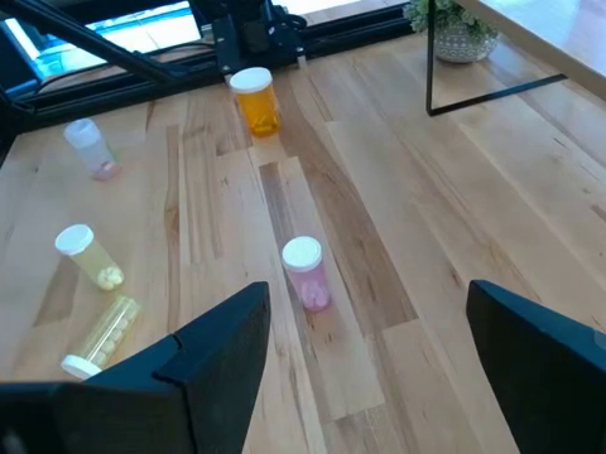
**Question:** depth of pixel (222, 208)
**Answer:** 0.417 m or so.

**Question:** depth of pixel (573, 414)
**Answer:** 0.063 m or so.

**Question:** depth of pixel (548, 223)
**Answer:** 0.328 m or so.

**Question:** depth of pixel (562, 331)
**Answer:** 0.071 m or so.

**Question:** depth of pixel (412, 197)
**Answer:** 0.378 m or so.

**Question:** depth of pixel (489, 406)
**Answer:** 0.245 m or so.

